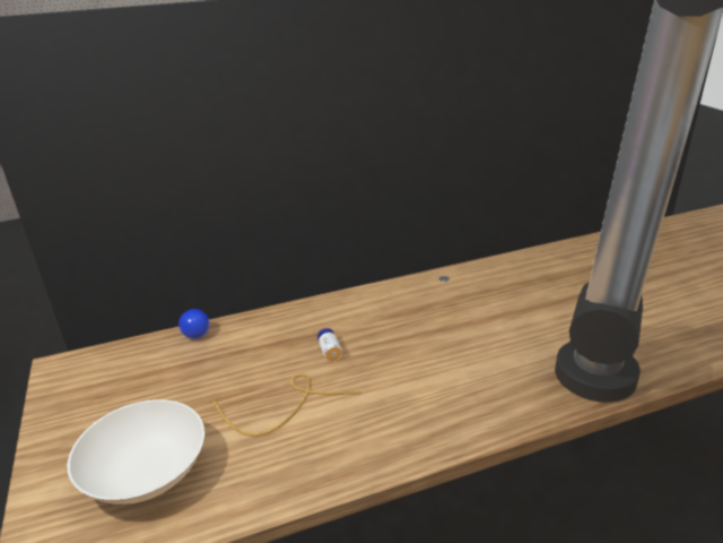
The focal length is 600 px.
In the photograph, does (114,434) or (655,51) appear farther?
(114,434)

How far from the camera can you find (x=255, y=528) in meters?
0.780

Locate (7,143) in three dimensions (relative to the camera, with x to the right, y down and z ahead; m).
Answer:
(-0.721, -0.261, 1.215)

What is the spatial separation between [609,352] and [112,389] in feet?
2.697

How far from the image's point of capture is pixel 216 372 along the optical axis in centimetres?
105.8

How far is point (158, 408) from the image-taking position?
92.3 cm

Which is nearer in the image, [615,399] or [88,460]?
[88,460]

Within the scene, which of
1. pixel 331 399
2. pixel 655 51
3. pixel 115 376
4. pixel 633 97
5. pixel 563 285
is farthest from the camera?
pixel 563 285

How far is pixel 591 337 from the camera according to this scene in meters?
0.916

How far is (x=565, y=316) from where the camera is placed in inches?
45.91

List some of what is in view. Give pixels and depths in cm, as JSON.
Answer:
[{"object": "battery", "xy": [329, 344], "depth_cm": 106.3}, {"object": "bowl", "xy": [136, 451], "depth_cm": 89.8}, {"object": "ball", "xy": [193, 324], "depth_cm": 111.3}]

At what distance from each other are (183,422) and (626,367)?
0.712m

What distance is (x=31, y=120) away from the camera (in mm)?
1211

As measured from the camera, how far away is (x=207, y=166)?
4.527ft

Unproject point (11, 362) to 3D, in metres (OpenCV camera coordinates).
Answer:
(-1.443, 0.375, 2.462)

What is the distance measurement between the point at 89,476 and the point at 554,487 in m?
1.434

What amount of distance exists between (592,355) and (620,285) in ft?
0.413

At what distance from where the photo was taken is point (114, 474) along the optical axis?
33.92 inches
